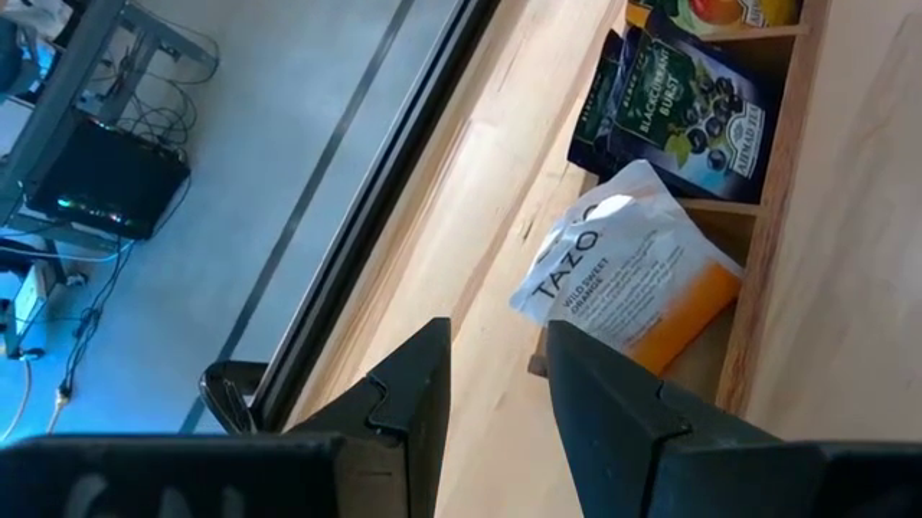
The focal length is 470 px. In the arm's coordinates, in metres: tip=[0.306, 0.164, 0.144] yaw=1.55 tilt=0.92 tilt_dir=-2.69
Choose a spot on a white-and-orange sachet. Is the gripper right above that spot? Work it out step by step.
White-and-orange sachet: at (625, 281)
Where the gripper would land: (640, 412)
Gap right in the image ≈ 0.012 m (as if seen from straight overhead; perspective puts the point's pixel left of the landing spot)
Gap up in the image ≈ 0.044 m
Image right, in the arm's axes = (cos(yaw), sin(yaw)) = (cos(1.55), sin(1.55)) = (0.021, 1.000)
Image up, in the arm's axes = (-sin(yaw), cos(yaw)) = (-1.000, 0.021)
Move = gap right · image right + gap up · image up = 0.012 · (0.021, 1.000) + 0.044 · (-1.000, 0.021) = (-0.044, 0.013) m
Target = tip + move = (0.306, 0.164) + (-0.044, 0.013) = (0.262, 0.177) m
Length of the move = √((-0.044)² + 0.013²) = 0.046 m
Lined up (within 0.02 m)? 0.046 ≥ 0.02, so no
